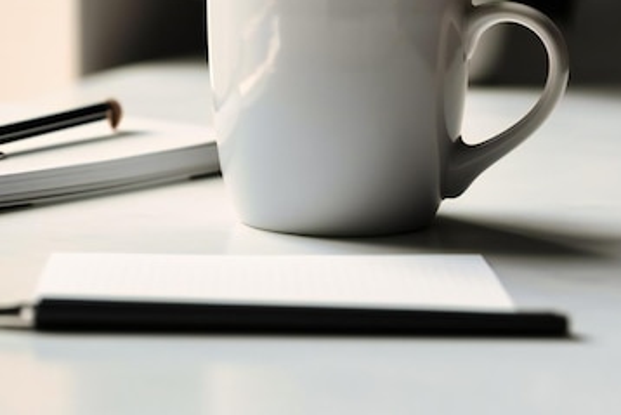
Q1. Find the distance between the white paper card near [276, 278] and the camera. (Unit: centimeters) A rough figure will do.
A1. about 67 centimeters

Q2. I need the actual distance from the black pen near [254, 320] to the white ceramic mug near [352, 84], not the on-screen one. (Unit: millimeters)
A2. about 101 millimeters

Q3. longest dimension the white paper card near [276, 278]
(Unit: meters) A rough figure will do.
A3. about 0.13 meters

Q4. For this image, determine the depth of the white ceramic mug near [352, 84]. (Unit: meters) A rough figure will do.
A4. about 0.71 meters

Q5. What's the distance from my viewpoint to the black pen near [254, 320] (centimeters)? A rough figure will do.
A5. about 64 centimeters

